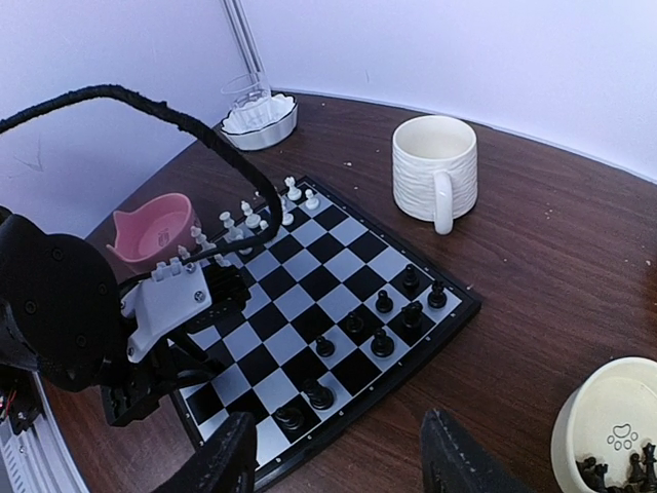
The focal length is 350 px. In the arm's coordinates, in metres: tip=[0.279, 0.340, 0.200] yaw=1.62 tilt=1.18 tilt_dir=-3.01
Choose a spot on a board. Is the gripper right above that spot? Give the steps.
Board: pixel (324, 267)
Spot straight below the gripper: (389, 477)
Offset right in the picture ~ -0.046 m
Offset up in the picture ~ 0.202 m
Picture right, in the arm's axes = (cos(yaw), sin(yaw)) = (cos(1.62), sin(1.62)) = (-0.049, 0.999)
Picture up, in the arm's axes = (-sin(yaw), cos(yaw)) = (-0.999, -0.049)
Move = offset right * picture right + offset up * picture up = -0.046 * (-0.049, 0.999) + 0.202 * (-0.999, -0.049) = (-0.200, -0.056) m
Target = tip + move = (0.279, 0.340) + (-0.200, -0.056) = (0.079, 0.284) m
Distance to move = sqrt((-0.200)**2 + (-0.056)**2) = 0.208 m
Lined up (within 0.02 m)? 0.208 >= 0.02, so no
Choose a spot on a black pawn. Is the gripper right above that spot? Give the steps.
Black pawn: pixel (382, 346)
Spot straight below the gripper: (389, 477)
Offset right in the picture ~ 0.004 m
Offset up in the picture ~ 0.103 m
Picture right, in the arm's axes = (cos(yaw), sin(yaw)) = (cos(1.62), sin(1.62)) = (-0.049, 0.999)
Picture up, in the arm's axes = (-sin(yaw), cos(yaw)) = (-0.999, -0.049)
Move = offset right * picture right + offset up * picture up = 0.004 * (-0.049, 0.999) + 0.103 * (-0.999, -0.049) = (-0.103, -0.001) m
Target = tip + move = (0.279, 0.340) + (-0.103, -0.001) = (0.176, 0.339) m
Distance to move = sqrt((-0.103)**2 + (-0.001)**2) = 0.103 m
Lined up (within 0.02 m)? 0.103 >= 0.02, so no
